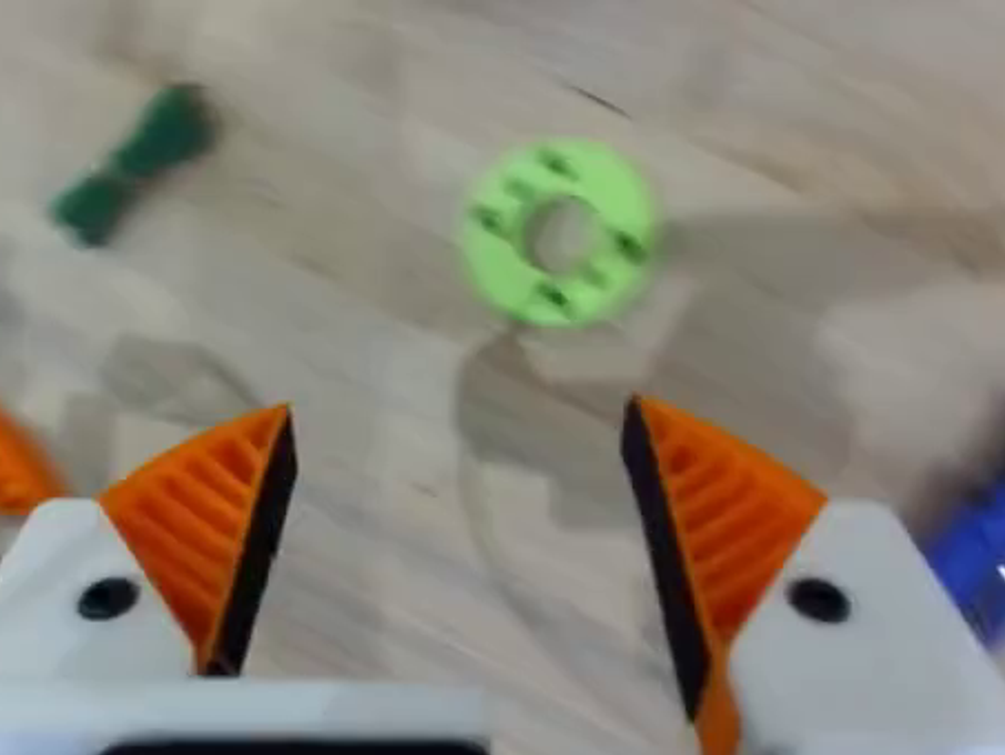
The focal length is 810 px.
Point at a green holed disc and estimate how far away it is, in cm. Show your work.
Pixel: (557, 169)
Edges: (462, 233), (653, 233)
Size in the image = 653 - 462 = 191 px
Actual size ≈ 8.9 cm
Depth = focal length * actual size / size in the image = 810 * 8.9 / 191 = 37.7 cm
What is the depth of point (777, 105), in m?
0.37
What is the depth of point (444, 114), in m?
0.40
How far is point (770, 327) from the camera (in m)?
0.39
